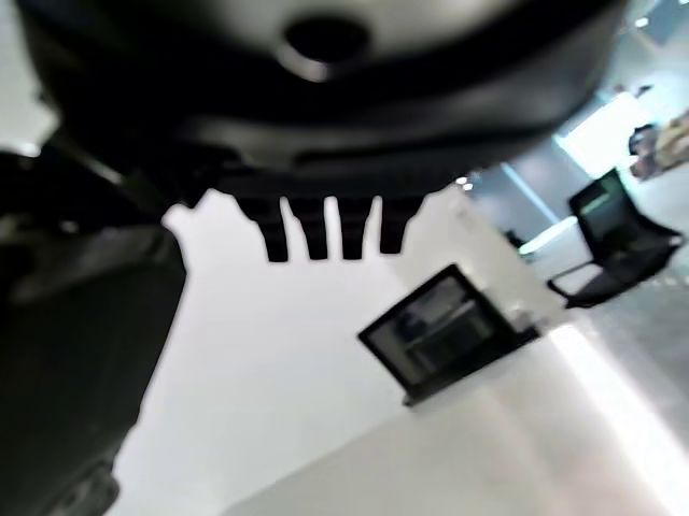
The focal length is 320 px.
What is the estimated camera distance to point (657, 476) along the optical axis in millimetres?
155

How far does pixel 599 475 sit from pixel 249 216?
233mm

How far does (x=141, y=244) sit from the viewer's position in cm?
5.4

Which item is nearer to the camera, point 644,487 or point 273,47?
point 273,47

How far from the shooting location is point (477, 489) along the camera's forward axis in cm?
24.1

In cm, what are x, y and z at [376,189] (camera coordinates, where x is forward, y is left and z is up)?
(7.6, -0.8, 1.9)

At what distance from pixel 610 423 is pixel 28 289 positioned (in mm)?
296

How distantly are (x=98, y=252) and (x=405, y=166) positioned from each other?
0.179 feet

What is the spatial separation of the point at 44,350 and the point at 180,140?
0.123 feet

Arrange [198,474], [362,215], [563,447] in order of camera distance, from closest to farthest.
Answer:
[362,215]
[563,447]
[198,474]

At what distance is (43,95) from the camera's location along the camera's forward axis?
49mm

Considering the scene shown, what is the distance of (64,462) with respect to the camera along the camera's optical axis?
0.057m

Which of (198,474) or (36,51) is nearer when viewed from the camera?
(36,51)

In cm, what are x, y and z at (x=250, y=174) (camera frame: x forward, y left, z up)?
(6.9, 2.0, 2.0)

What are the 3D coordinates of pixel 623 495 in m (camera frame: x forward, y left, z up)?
(0.158, -0.139, -0.112)

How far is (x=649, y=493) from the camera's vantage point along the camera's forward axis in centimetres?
14.9

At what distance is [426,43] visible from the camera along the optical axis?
0.138ft

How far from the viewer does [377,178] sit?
6.9 cm

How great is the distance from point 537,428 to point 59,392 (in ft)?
1.011

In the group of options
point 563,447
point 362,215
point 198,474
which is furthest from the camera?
point 198,474

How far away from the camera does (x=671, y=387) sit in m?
0.207

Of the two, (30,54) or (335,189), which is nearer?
(30,54)

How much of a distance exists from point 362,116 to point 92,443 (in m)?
0.076
